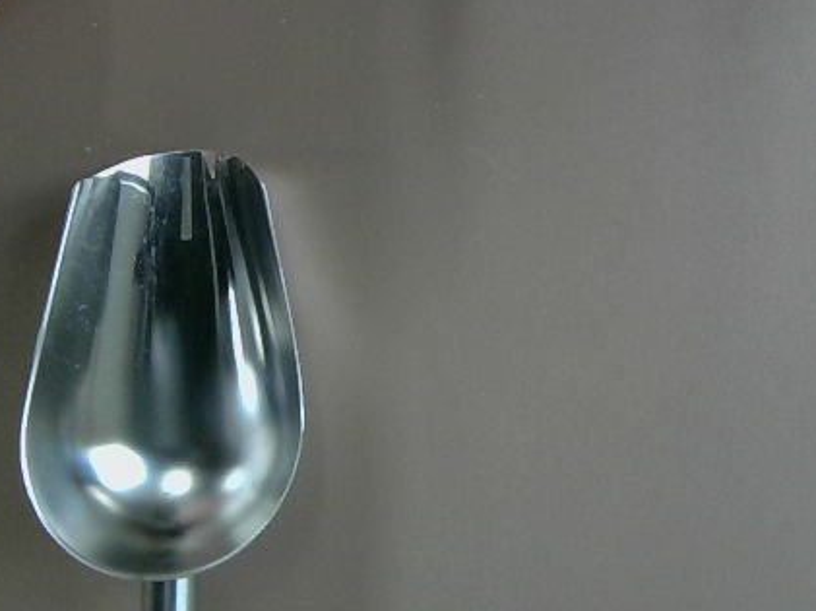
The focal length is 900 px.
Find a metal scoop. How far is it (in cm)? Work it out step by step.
Position in the image: (161, 418)
Endpoints: (136, 577), (210, 153)
Size in the image = √((210 - 136)² + (577 - 153)²) = 430 px
Actual size ≈ 15.0 cm
Depth = focal length × actual size / size in the image = 900 × 15.0 / 430 = 31.4 cm
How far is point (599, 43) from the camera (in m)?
0.34
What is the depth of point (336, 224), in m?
0.34
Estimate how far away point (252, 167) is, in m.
0.34
